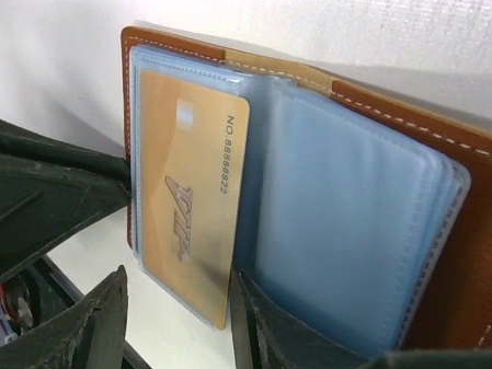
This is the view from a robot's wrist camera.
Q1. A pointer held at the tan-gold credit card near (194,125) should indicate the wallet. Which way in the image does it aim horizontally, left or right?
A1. right

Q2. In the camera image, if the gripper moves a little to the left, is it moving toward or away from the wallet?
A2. away from

